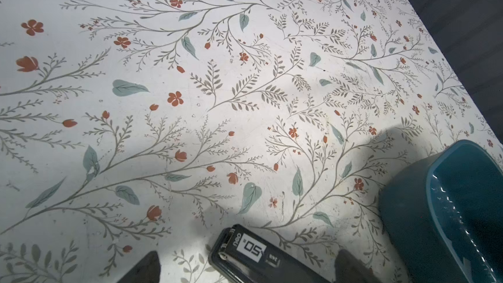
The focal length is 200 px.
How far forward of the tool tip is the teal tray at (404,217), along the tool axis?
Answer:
0.094 metres
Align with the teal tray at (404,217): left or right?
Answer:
right
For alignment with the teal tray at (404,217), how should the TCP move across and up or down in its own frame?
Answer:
right 0.172 metres, then down 0.067 metres
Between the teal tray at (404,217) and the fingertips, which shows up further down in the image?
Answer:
the fingertips
